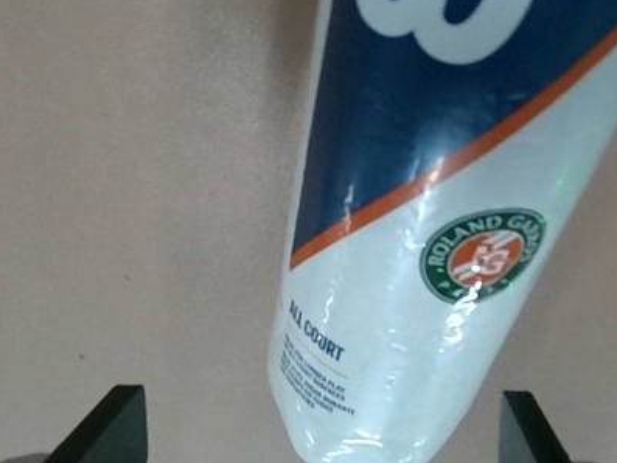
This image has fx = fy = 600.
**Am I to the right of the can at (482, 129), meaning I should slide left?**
No.

